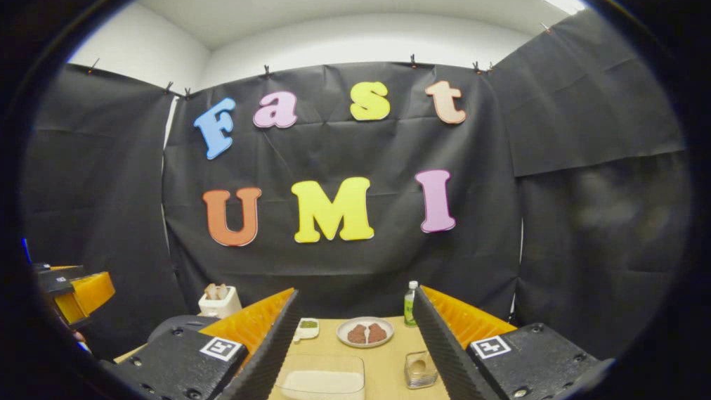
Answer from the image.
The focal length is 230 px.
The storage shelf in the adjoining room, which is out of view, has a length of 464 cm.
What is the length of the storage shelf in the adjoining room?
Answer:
The storage shelf in the adjoining room is 464 cm long.
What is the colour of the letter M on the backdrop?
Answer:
Yellow
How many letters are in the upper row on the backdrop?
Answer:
Four letters
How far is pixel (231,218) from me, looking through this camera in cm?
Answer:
94.7
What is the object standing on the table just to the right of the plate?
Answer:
It is a small bottle with a white cap.
